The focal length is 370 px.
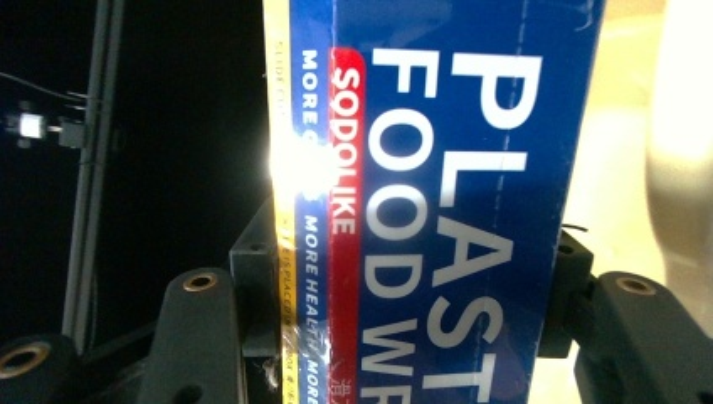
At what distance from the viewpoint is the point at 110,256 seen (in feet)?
2.430

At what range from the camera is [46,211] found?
2.286 feet

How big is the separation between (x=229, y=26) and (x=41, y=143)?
0.421 m

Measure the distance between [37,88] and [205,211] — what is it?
36.5 cm

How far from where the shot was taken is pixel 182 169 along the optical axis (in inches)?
30.47

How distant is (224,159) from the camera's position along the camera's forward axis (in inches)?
32.01

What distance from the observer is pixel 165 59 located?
71.9 cm

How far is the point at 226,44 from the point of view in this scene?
0.767 meters

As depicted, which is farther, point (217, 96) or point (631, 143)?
point (217, 96)

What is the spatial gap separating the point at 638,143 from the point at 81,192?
33.20 inches

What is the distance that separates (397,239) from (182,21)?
82.5cm

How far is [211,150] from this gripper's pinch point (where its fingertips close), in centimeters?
76.5

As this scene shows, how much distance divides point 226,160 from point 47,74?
339 mm

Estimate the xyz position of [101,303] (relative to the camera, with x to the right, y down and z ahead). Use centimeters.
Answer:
(-52.8, 21.2, 75.3)

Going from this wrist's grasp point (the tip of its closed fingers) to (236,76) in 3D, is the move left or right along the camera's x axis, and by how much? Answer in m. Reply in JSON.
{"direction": "left", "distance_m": 0.269}

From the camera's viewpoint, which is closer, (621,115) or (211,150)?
(621,115)

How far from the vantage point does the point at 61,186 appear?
696 mm

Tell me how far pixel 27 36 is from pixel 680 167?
904 millimetres

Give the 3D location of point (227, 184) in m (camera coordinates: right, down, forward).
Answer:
(-0.290, -0.039, 0.827)

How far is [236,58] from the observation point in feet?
2.571

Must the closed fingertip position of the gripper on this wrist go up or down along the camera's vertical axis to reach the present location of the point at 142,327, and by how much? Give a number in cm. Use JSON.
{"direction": "down", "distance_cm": 27.2}

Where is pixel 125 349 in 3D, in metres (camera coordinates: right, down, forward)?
(-0.509, 0.326, 0.800)

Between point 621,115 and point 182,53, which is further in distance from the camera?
point 182,53

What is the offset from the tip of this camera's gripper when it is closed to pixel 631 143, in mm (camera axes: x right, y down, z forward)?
(164, -43, 114)

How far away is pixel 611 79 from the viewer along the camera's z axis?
23.8 cm
